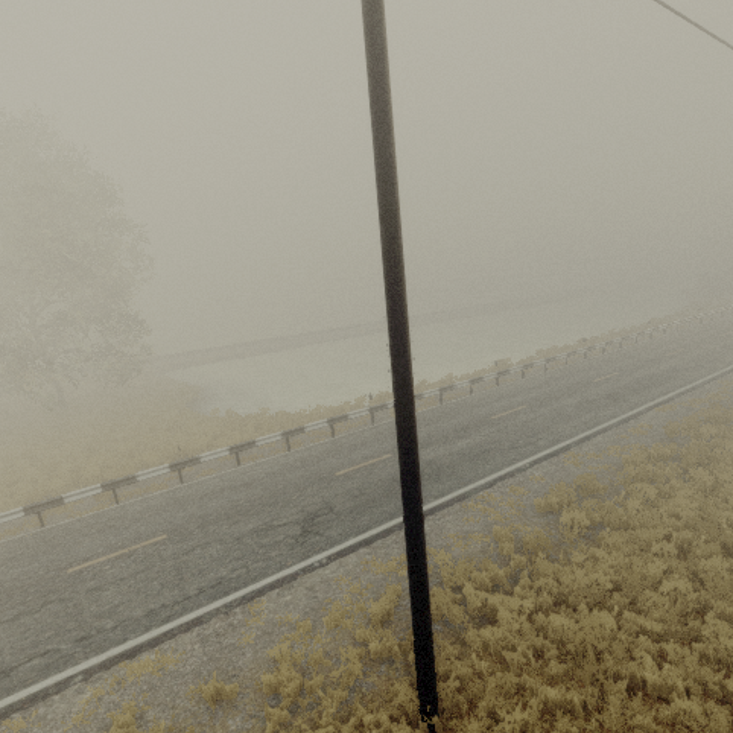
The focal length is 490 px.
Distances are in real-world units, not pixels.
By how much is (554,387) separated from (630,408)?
441 centimetres

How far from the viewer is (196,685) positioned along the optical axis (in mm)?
7990

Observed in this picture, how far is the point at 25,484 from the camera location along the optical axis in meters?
17.9

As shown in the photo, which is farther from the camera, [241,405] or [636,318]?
[636,318]

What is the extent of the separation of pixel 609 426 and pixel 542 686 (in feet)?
41.6

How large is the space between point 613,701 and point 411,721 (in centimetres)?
294

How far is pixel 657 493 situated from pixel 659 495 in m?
0.05

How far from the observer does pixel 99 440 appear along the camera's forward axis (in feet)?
73.3

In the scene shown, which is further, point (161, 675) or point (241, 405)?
point (241, 405)

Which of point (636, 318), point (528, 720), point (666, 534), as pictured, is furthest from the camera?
point (636, 318)

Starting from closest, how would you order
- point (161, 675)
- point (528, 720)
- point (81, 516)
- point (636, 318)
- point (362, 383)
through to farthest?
point (528, 720) < point (161, 675) < point (81, 516) < point (362, 383) < point (636, 318)

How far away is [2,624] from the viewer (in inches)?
387

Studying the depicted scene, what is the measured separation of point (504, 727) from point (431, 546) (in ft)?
15.4

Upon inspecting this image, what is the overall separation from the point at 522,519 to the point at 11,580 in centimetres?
1236

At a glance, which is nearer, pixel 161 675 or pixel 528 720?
pixel 528 720

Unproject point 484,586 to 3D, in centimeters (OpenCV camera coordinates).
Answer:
(238, 446, 945)

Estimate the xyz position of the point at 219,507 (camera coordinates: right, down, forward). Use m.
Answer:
(-4.25, 4.15, 14.11)

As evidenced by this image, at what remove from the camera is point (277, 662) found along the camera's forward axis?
27.2 ft

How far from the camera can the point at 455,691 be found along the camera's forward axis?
7.08 m

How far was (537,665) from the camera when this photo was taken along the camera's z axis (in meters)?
7.65

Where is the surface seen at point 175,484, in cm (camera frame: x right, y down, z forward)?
(-661, 416, 1698)
